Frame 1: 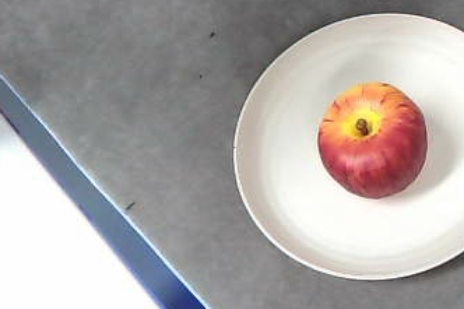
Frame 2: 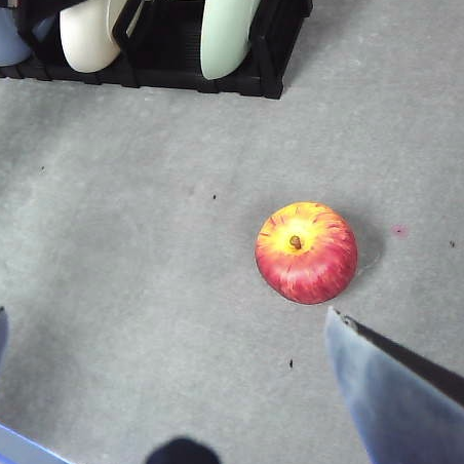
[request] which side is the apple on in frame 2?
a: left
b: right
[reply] b
